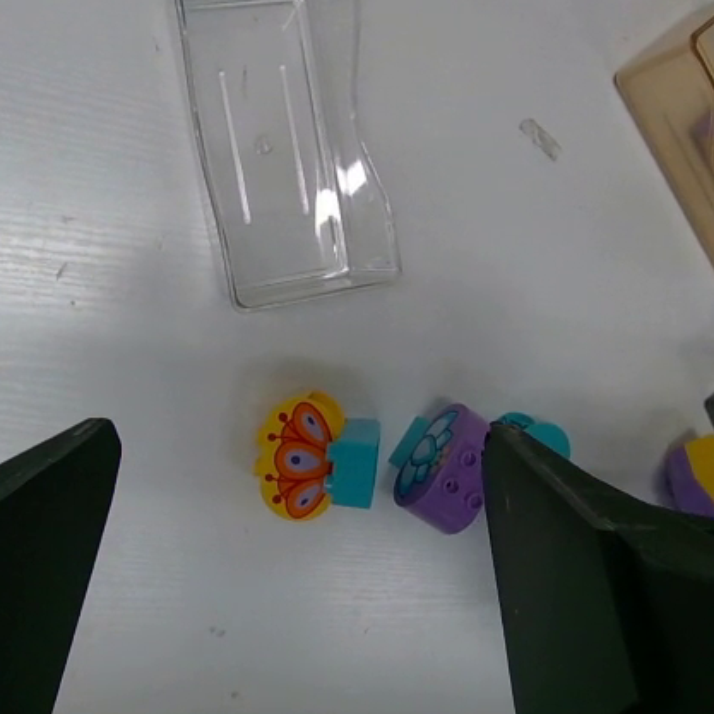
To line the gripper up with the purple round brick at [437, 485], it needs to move 67 mm to the right.
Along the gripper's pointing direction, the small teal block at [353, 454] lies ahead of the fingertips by 87 mm.
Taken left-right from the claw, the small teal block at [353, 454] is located 24 mm to the right.
